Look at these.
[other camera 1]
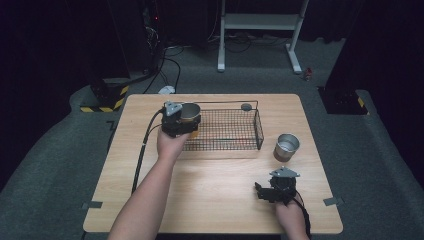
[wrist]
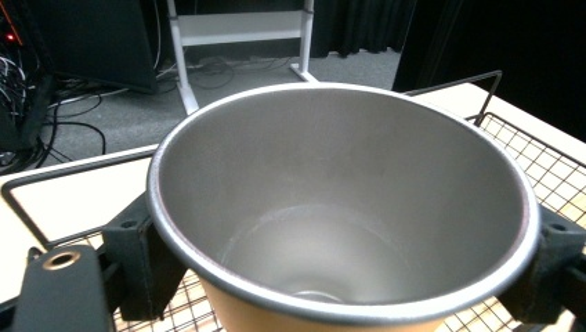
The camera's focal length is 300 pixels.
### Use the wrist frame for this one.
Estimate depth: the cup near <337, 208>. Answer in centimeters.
12 centimeters

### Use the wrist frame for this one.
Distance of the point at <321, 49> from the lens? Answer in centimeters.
217 centimeters

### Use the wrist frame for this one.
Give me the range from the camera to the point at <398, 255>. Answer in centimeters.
10 centimeters

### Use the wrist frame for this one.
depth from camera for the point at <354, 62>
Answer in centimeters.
213 centimeters

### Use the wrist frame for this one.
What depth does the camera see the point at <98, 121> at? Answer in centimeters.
140 centimeters

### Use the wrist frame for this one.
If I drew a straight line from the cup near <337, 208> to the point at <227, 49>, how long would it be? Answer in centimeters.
205 centimeters

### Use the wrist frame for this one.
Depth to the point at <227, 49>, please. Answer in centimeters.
196 centimeters

